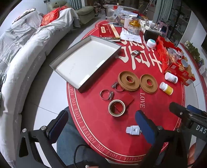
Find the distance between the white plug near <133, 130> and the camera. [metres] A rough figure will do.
0.20 m
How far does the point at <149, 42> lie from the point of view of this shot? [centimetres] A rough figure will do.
36 cm
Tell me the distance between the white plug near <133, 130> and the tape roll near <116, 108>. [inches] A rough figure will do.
4 in
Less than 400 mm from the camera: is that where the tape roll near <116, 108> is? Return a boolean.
true
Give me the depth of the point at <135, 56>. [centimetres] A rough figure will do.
34 cm
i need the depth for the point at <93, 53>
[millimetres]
355 mm
